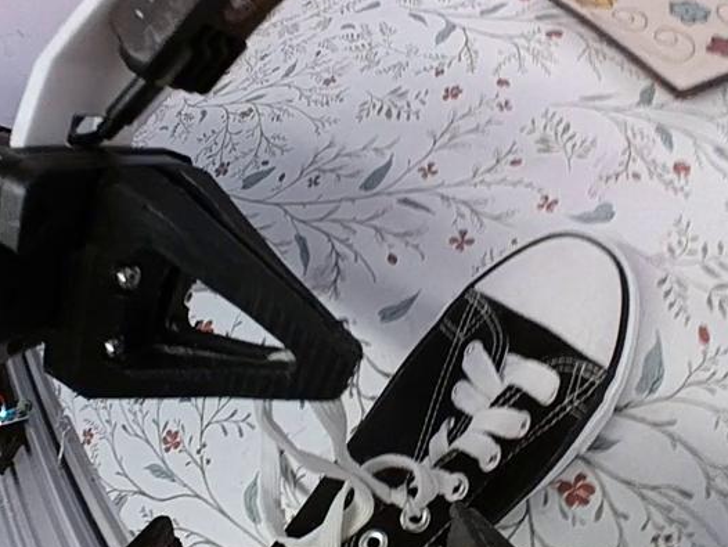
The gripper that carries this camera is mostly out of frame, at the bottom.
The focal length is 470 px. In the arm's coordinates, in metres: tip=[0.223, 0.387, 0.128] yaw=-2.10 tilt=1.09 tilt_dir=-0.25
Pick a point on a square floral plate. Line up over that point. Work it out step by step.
Square floral plate: at (667, 22)
Going straight down, the gripper lands at: (405, 545)
Gap right in the image ≈ 0.246 m
Gap up in the image ≈ 0.289 m
Image right, in the arm's axes = (cos(yaw), sin(yaw)) = (cos(-2.10), sin(-2.10)) = (-0.505, -0.863)
Image up, in the arm's axes = (-sin(yaw), cos(yaw)) = (0.863, -0.505)
Move = gap right × image right + gap up × image up = 0.246 × (-0.505, -0.863) + 0.289 × (0.863, -0.505) = (0.125, -0.358) m
New position = tip + move = (0.223, 0.387) + (0.125, -0.358) = (0.348, 0.029) m
Distance to move = √(0.125² + (-0.358)²) = 0.379 m
Lined up already (within 0.02 m)? 0.379 ≥ 0.02, so no
